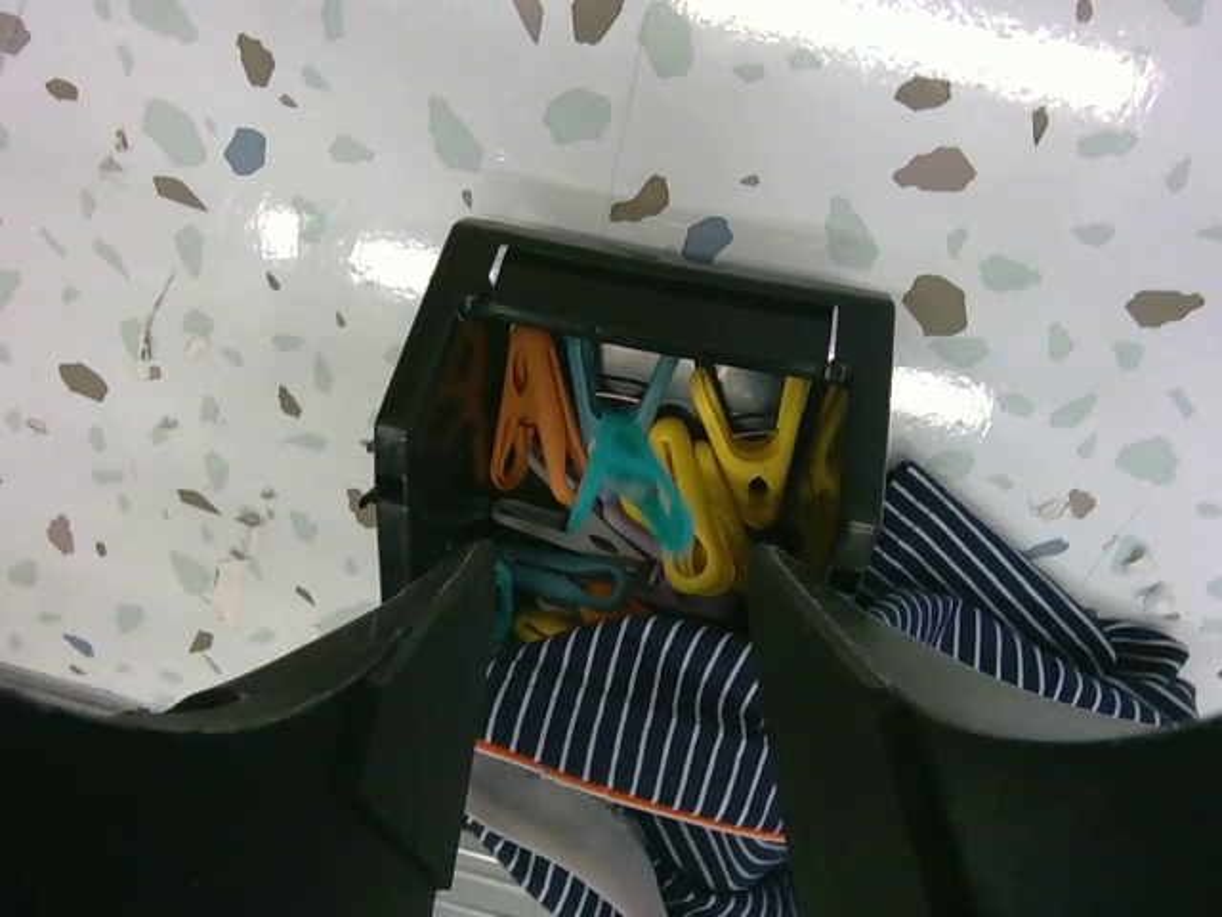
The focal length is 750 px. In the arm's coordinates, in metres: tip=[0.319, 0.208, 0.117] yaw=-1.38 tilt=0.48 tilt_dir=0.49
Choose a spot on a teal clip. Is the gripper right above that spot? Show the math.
Teal clip: at (625, 469)
Going straight down, the gripper lands at: (667, 402)
Gap right in the picture ≈ -0.012 m
Gap up in the picture ≈ -0.020 m
Picture right, in the arm's axes = (cos(yaw), sin(yaw)) = (cos(-1.38), sin(-1.38)) = (0.190, -0.982)
Picture up, in the arm's axes = (-sin(yaw), cos(yaw)) = (0.982, 0.190)
Move = gap right × picture right + gap up × picture up = -0.012 × (0.190, -0.982) + (-0.020) × (0.982, 0.190) = (-0.022, 0.008) m
Goal = tip + move = (0.319, 0.208) + (-0.022, 0.008) = (0.297, 0.216) m
Length of the move = √((-0.022)² + 0.008²) = 0.023 m
Lined up (within 0.02 m)? 0.023 ≥ 0.02, so no
